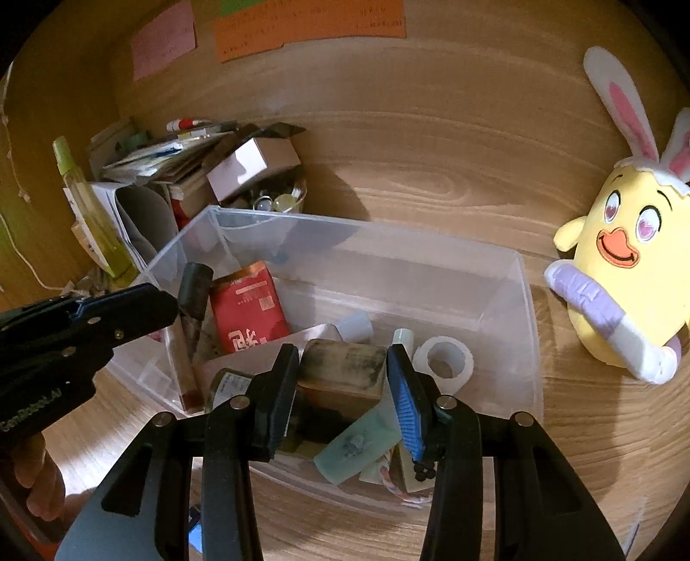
Q: Looking at this photo, what's the depth of the red packet at (248, 309)? Tell me briefly.
A: Somewhere near 198 mm.
Q: Checking: how far is the spot at pixel (409, 382) from my camera right now? Tell me briefly.
A: Somewhere near 87 mm.
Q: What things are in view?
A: A clear bin holding a red box, a white roll, a pale green tube and other small items, plus a yellow plush toy, a bottle of yellowish liquid, a stack of papers, coloured paper notes, a hand and a black gripper.
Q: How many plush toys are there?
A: One plush toy.
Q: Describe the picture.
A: A black gripper reaches over a clear plastic bin of small items on a wooden surface, with a yellow plush toy on the right and a pile of clutter behind on the left.
Q: What's the range from the camera to the tape roll at (444, 360)? Answer in a sentence.
A: It's 166 mm away.
Q: Estimate depth: the spot at (194, 289). Tell me briefly.
A: 186 mm.
